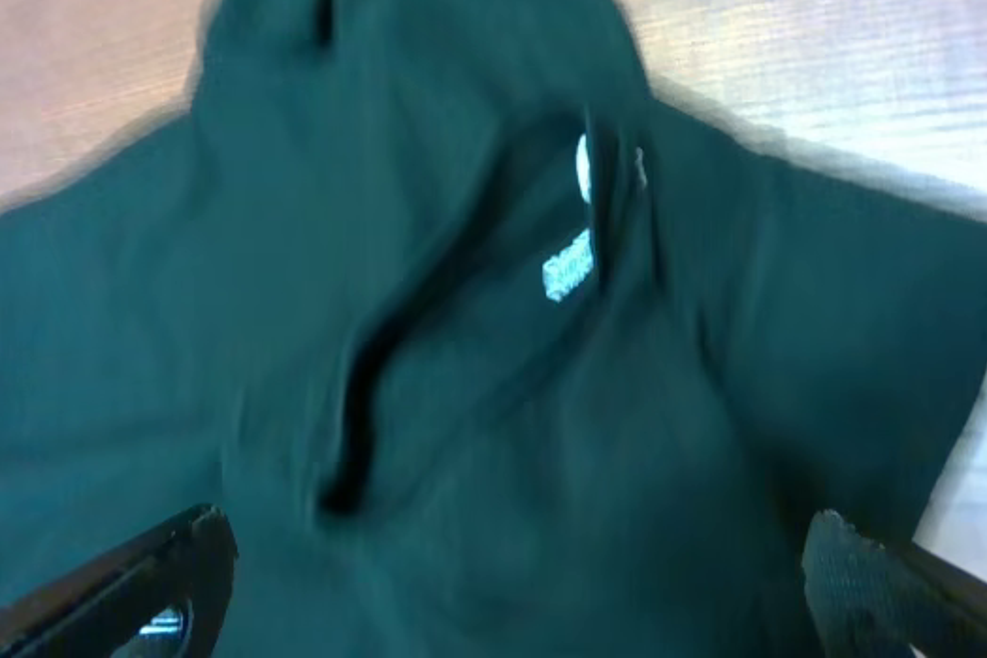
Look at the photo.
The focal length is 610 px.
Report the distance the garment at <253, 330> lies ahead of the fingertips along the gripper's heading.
165 millimetres
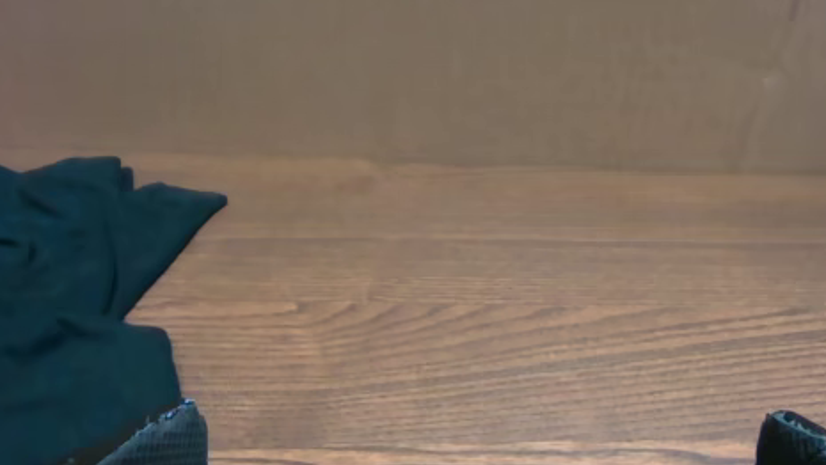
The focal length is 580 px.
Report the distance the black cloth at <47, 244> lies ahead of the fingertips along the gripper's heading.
288 millimetres
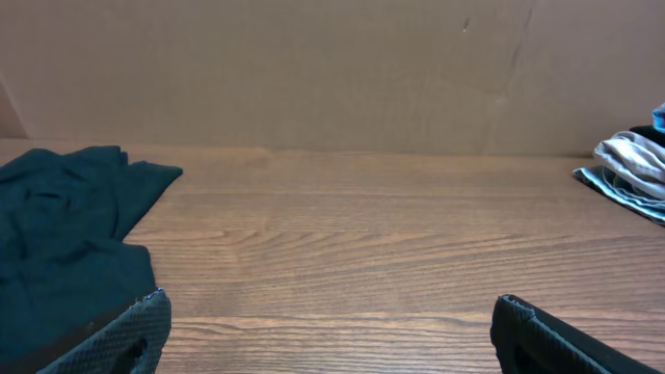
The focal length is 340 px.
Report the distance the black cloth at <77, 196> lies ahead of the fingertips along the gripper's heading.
288 millimetres
